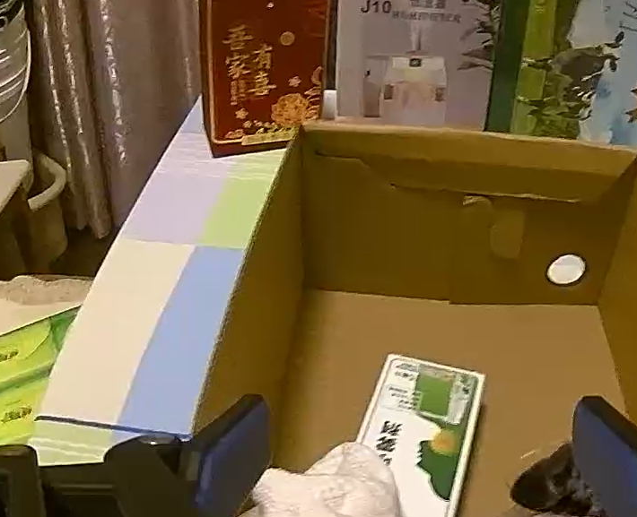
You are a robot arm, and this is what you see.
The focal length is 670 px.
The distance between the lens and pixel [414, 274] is 44cm.
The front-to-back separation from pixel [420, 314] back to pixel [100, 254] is 130cm.
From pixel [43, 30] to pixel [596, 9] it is 133cm.
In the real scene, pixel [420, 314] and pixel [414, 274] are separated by 3cm, point to point.
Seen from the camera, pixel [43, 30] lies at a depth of 143cm.
